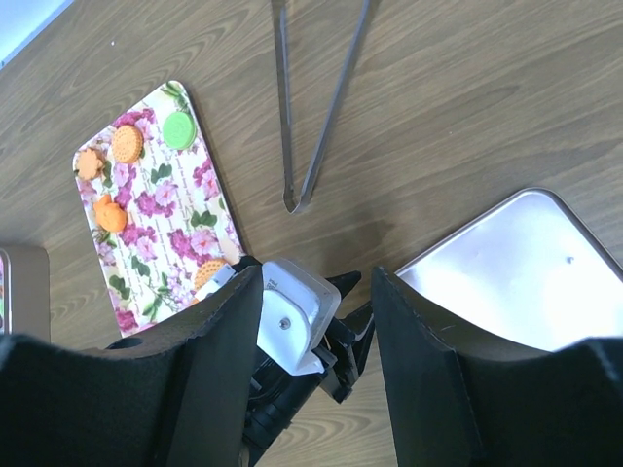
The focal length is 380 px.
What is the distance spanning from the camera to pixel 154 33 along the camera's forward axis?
469mm

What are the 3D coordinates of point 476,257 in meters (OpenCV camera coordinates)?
(0.140, 0.018, 0.332)

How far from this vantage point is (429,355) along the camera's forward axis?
2.84 inches

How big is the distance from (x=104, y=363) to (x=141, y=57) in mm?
535

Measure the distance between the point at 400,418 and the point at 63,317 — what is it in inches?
23.90

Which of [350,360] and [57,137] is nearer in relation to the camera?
[350,360]

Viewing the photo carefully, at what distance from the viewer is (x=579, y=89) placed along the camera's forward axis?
0.978ft

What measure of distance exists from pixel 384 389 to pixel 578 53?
33.3 cm

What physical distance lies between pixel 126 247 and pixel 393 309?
47.0 cm

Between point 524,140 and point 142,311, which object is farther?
point 142,311

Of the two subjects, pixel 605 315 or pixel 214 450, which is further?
pixel 605 315

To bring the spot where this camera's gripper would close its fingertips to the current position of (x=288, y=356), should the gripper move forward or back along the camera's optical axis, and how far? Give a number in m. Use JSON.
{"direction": "forward", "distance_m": 0.049}

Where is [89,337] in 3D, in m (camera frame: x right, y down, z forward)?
(-0.322, 0.142, 0.535)

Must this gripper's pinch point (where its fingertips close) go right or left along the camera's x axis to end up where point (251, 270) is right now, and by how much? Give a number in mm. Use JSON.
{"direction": "left", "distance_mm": 22}

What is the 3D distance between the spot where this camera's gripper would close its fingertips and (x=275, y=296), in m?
0.049

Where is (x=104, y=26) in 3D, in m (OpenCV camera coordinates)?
(-0.283, -0.281, 0.503)

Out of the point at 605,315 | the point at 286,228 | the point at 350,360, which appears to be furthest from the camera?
the point at 286,228

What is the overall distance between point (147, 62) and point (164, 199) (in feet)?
0.580

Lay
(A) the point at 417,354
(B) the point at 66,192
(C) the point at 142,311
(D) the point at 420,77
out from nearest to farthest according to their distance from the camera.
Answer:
(A) the point at 417,354 → (D) the point at 420,77 → (C) the point at 142,311 → (B) the point at 66,192

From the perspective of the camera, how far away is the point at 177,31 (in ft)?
1.488

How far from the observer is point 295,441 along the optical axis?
410 mm

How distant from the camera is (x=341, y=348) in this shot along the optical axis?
0.813 feet

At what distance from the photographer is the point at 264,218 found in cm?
41.4

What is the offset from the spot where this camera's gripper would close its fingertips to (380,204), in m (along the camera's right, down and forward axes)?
(0.062, -0.048, 0.215)

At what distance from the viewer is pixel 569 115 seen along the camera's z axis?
301 mm

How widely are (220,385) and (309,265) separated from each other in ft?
1.010

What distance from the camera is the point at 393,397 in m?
0.108
